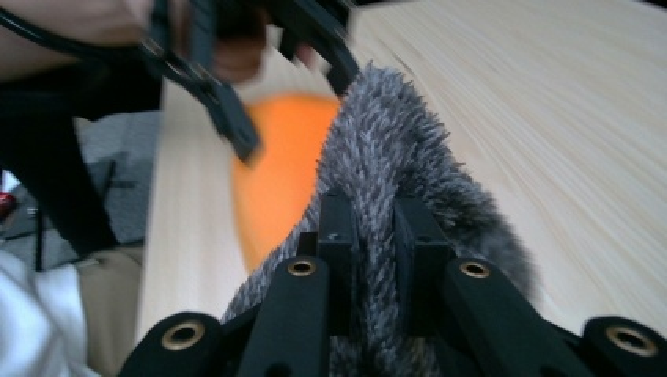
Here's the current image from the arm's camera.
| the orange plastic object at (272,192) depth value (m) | 0.14 |
